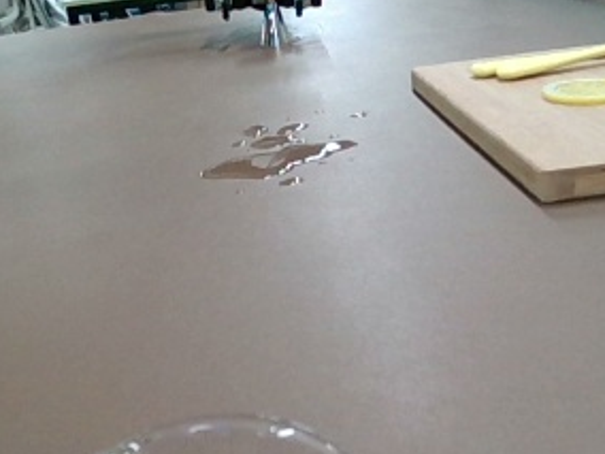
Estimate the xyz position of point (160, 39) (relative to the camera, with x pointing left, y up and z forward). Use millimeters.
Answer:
(214, 278, 1286)

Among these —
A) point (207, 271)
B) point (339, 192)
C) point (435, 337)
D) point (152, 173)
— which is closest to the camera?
point (435, 337)

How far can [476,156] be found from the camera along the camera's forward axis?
0.50 metres

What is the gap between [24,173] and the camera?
59.5 centimetres

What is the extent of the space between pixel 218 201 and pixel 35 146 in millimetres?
269

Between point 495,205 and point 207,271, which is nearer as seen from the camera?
point 207,271

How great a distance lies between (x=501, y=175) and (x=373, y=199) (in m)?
0.07

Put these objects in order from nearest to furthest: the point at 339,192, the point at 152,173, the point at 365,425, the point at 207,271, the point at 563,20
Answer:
the point at 365,425
the point at 207,271
the point at 339,192
the point at 152,173
the point at 563,20

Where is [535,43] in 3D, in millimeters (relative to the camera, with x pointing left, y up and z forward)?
(-231, 179, 849)

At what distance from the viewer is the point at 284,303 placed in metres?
0.33

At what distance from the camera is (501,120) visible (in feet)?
1.65

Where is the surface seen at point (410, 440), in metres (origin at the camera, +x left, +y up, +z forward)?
(-0.031, -0.061, 0.232)

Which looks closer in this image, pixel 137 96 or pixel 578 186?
pixel 578 186

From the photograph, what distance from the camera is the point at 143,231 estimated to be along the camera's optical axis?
43.9cm

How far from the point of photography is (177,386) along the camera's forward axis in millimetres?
276

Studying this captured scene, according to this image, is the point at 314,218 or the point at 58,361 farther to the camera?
the point at 314,218

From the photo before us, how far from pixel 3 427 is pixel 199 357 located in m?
0.07

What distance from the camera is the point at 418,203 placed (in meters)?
0.43

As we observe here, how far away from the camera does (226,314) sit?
0.33 m

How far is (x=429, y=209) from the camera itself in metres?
0.42

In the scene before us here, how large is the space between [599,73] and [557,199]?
22.6cm

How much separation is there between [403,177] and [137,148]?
0.24m

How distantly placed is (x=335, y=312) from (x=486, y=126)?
0.715 ft
